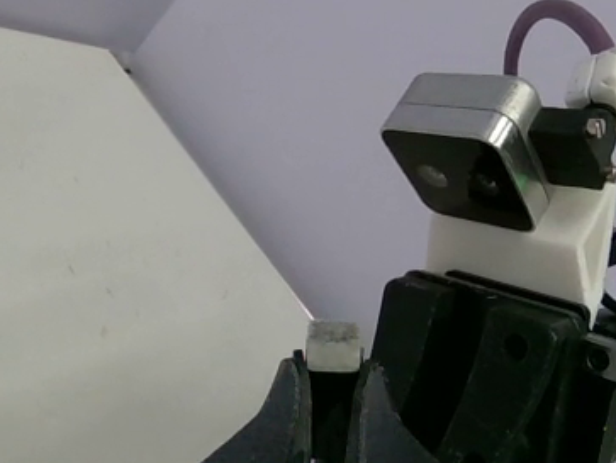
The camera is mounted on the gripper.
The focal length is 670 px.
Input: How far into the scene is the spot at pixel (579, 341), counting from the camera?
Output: Approximately 17.1 centimeters.
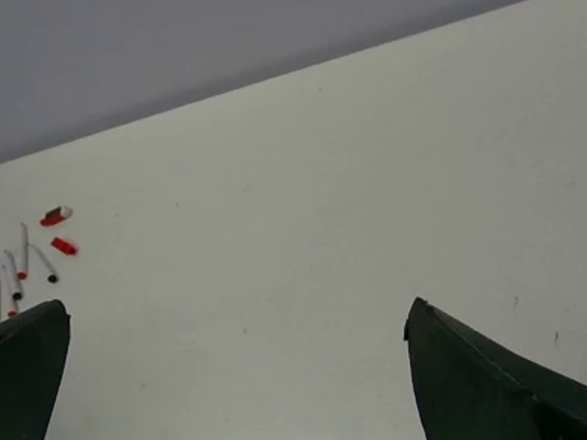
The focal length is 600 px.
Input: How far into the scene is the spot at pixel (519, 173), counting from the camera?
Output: Approximately 47.4 centimeters.
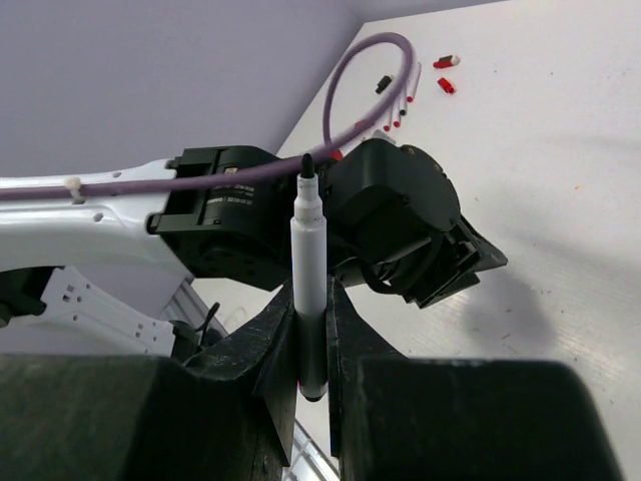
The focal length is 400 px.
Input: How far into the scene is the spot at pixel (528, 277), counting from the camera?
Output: Approximately 40.7 centimeters.
